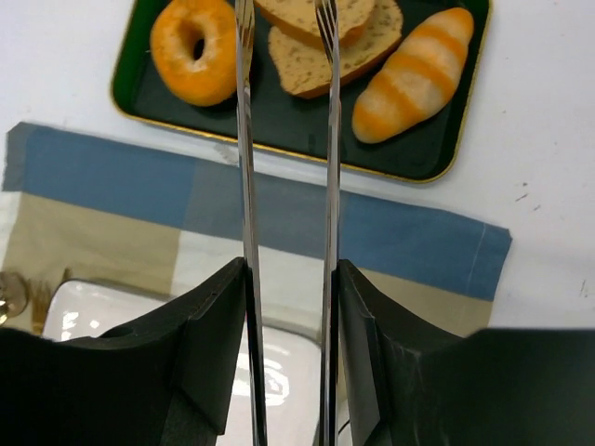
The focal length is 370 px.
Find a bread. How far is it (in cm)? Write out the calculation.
Location: (418, 79)
Edge pixels: (365, 141), (471, 18)
Size in the image = sqrt((471 - 365)**2 + (141 - 18)**2) = 162 px
Physical size ~ 12.8 cm
Distance = focal length * physical size / size in the image = 370 * 12.8 / 162 = 29.2 cm
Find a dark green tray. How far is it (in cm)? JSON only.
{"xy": [288, 124], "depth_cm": 32.5}
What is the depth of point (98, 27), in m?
0.363
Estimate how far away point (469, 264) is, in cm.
29.1
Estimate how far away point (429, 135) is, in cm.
30.9
